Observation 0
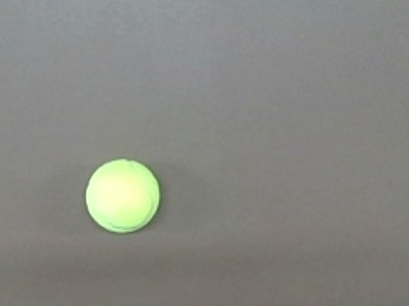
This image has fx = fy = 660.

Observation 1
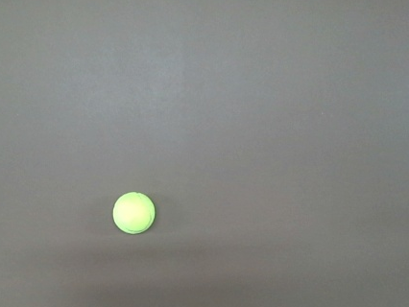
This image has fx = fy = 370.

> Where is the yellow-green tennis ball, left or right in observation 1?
left
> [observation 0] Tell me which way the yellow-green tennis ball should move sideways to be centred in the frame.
right
